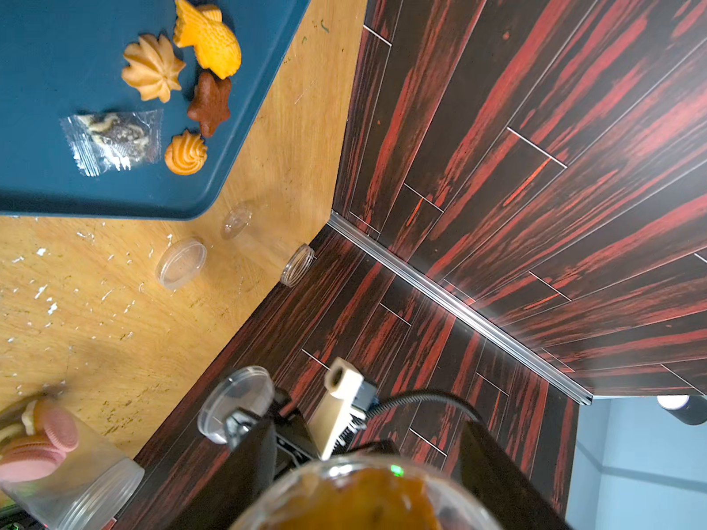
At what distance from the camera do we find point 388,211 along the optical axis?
787 mm

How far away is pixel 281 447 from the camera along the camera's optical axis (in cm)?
8.4

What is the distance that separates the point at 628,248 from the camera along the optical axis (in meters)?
0.488

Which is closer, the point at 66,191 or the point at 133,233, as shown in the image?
the point at 66,191

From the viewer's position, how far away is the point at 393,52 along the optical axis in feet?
1.606

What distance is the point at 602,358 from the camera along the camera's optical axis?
0.713 metres

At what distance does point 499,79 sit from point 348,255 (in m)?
0.581

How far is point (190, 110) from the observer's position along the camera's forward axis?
0.254m

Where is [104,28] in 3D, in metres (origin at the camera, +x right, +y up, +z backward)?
(-0.151, 0.134, -0.187)

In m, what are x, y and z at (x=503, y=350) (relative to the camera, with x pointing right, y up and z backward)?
(0.463, -0.245, -0.896)

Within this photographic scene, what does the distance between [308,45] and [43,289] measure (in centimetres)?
35.5

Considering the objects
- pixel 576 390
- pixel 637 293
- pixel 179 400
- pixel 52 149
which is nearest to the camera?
pixel 52 149

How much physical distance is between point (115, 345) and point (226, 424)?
0.189 m

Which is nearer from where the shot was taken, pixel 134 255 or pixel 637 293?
pixel 134 255

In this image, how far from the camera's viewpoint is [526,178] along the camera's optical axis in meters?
0.507

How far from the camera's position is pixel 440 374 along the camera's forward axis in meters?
0.825

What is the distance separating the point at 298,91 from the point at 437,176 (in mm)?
328
